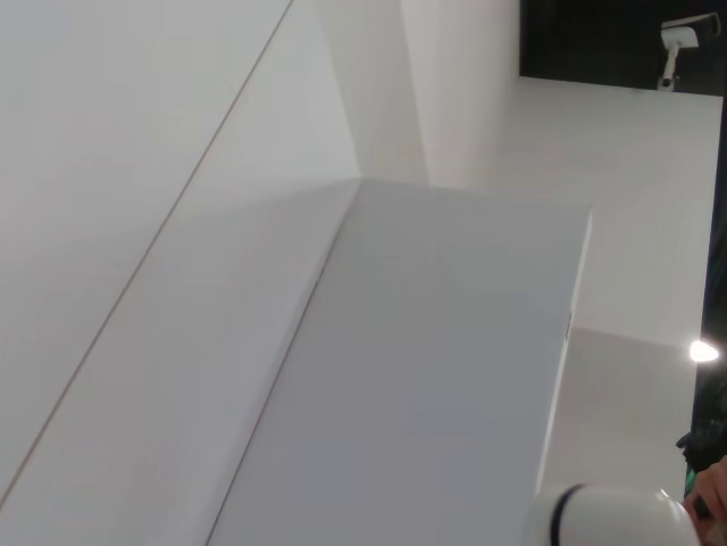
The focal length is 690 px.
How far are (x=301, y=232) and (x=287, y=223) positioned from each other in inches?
2.05

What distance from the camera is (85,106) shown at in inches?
23.58

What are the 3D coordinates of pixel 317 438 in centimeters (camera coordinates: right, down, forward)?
(-5.4, 22.6, 96.7)

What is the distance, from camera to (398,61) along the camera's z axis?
1415 mm

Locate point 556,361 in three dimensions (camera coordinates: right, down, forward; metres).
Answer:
(0.280, 0.119, 0.973)

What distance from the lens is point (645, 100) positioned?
262.7cm

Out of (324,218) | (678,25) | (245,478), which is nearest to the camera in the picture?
(245,478)

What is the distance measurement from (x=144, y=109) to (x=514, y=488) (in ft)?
2.063

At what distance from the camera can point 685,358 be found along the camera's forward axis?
204.3 cm

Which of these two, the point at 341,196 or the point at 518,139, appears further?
the point at 518,139

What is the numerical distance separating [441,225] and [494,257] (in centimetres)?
10.8

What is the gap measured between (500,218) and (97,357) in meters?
0.691

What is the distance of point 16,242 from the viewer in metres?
0.552

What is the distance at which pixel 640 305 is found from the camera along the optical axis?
216.5 cm

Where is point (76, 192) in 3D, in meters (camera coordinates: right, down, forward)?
(-0.241, -0.072, 0.603)

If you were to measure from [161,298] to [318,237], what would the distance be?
0.397 meters

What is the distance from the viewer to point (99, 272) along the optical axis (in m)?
0.643

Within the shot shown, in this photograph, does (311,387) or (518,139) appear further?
(518,139)

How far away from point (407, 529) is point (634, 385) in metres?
1.370

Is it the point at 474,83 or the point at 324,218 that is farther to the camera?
the point at 474,83

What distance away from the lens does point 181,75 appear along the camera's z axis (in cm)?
71.5

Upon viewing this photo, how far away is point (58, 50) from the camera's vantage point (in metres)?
0.564

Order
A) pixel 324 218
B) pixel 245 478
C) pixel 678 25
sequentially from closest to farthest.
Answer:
1. pixel 245 478
2. pixel 324 218
3. pixel 678 25
